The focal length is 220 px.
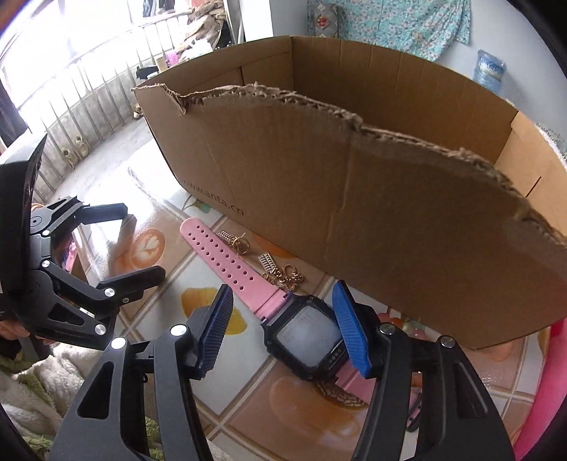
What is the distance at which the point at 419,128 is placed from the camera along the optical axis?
0.713 feet

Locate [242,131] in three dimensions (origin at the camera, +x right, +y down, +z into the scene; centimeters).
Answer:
(-1.6, -4.4, 8.4)

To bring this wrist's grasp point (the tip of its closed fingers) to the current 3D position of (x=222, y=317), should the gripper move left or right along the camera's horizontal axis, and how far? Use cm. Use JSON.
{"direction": "left", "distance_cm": 2.8}

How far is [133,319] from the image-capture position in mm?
129

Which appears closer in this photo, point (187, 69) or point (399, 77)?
point (187, 69)

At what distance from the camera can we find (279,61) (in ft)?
0.67

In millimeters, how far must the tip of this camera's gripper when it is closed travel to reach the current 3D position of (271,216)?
48

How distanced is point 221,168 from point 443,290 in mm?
137

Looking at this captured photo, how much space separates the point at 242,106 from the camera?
0.07 metres

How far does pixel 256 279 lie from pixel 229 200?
58 mm

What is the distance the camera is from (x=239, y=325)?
0.415 feet

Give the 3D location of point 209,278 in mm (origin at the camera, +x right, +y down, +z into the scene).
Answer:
(-50, 31, 146)

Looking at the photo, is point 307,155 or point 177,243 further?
point 177,243

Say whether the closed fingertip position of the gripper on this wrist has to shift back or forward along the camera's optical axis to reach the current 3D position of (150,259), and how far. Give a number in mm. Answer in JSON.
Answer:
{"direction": "forward", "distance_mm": 28}

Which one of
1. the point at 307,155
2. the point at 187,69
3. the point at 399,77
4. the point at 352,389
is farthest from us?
the point at 399,77

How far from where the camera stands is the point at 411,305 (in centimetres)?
10.7

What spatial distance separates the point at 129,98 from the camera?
1.53 m

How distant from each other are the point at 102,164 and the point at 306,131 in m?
1.92

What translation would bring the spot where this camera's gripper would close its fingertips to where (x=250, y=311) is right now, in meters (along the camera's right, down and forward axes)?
(-0.021, 0.012, 0.002)

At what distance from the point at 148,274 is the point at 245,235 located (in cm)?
7.7

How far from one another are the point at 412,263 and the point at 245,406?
119 mm

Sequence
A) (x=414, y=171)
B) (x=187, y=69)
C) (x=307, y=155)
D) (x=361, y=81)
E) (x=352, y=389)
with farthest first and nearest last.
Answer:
1. (x=361, y=81)
2. (x=187, y=69)
3. (x=352, y=389)
4. (x=307, y=155)
5. (x=414, y=171)

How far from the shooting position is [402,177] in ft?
0.19

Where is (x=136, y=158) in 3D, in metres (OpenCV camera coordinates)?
(-0.206, -0.108, 0.247)

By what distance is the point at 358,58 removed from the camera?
19.6cm

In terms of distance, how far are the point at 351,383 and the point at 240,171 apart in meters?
0.13

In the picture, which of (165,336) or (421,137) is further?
(421,137)
